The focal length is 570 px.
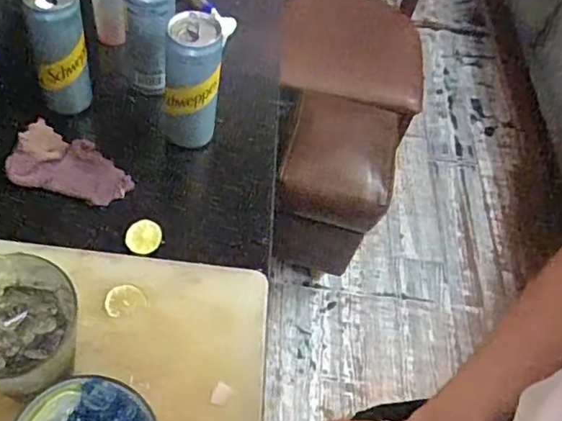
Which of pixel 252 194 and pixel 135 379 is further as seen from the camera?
pixel 252 194

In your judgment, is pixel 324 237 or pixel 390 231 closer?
pixel 324 237

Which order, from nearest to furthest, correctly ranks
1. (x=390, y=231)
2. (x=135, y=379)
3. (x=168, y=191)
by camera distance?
(x=135, y=379) → (x=168, y=191) → (x=390, y=231)

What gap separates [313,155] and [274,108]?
16.4cm

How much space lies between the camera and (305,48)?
1.22 meters

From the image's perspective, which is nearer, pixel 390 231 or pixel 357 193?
pixel 357 193

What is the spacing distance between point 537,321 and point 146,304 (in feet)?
1.01

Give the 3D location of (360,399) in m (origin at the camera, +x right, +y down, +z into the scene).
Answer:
(0.185, 0.448, 1.369)

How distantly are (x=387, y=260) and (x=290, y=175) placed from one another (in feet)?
1.87

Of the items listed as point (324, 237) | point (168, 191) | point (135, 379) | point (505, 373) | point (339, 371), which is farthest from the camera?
point (339, 371)

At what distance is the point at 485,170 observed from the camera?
6.238ft

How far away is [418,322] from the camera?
151.0cm

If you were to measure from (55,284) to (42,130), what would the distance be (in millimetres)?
307

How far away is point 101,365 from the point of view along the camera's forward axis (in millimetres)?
465

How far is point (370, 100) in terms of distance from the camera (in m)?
1.34

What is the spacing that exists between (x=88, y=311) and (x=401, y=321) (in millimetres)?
1141

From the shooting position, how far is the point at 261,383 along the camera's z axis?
19.29 inches

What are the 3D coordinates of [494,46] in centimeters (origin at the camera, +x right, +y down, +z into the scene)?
(73.4, -57.2, 215.6)

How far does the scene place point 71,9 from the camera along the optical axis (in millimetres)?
553

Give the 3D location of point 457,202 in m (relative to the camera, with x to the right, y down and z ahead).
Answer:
(0.522, -0.021, 1.812)

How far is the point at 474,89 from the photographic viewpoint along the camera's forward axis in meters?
2.05

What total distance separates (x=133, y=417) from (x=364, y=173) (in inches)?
36.17

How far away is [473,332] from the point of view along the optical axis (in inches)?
59.50
